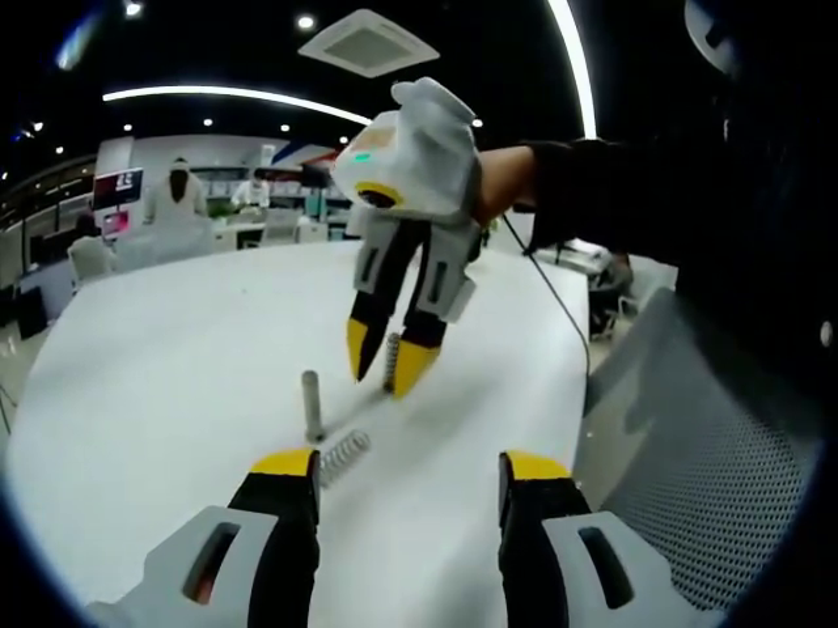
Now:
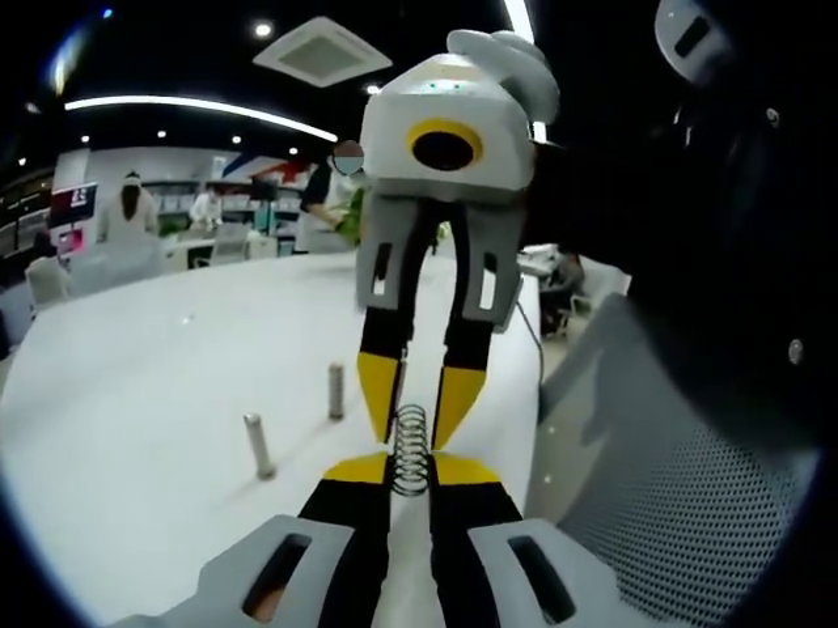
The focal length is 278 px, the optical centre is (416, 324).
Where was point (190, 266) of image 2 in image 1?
[239, 247]
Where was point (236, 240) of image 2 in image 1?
[286, 224]
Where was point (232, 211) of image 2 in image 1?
[282, 197]
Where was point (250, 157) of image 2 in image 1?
[300, 145]
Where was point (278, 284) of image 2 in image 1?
[331, 266]
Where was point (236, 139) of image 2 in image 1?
[284, 127]
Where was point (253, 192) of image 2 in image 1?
[304, 180]
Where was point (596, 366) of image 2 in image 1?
[643, 358]
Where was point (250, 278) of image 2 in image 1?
[303, 259]
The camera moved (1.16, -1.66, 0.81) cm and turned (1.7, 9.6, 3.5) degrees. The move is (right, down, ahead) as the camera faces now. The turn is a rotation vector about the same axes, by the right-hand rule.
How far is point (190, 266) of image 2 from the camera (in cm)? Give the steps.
Match in image 1: (239, 247)
Lens distortion: too large to triangulate
Estimated depth ≈ 217.1 cm
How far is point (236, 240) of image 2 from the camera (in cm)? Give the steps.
Match in image 1: (286, 224)
Lens distortion: too large to triangulate
Estimated depth ≈ 255.6 cm
